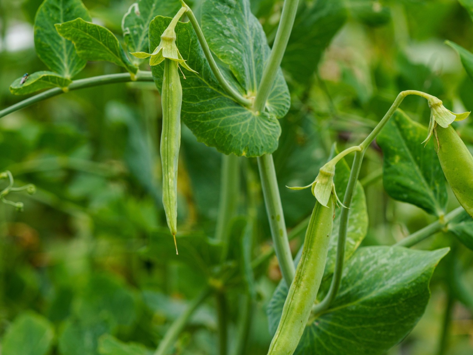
Input: Can you tell if the green pea pod @ 171,141 is more than 600 millimeters away from the camera? Write 1 for yes and 0 for no.
Output: 0
Input: What's the spatial distance between the green pea pod @ 171,141 and the green leaf @ 365,306? Measure in millimeters. Number only.
Output: 115
Input: how far apart the green stem @ 276,216 and the snow pea pod @ 300,290
Measure in millimeters. Number only.
Output: 47
Input: How much further from the lens than the snow pea pod @ 300,290 is the green leaf @ 365,306? Measure in millimeters. Number only.
Output: 47
Input: does point 394,171 sit closer to the lens than point 253,142 does
Write 1 for yes and 0 for no.
Output: 0
Input: What's the range from the camera to the green stem @ 276,216? Measure in millimeters. Number only.
Output: 316
Input: how far away is point 410,296 from the camera in this shot
Measure in millimeters. Number only.
Output: 318
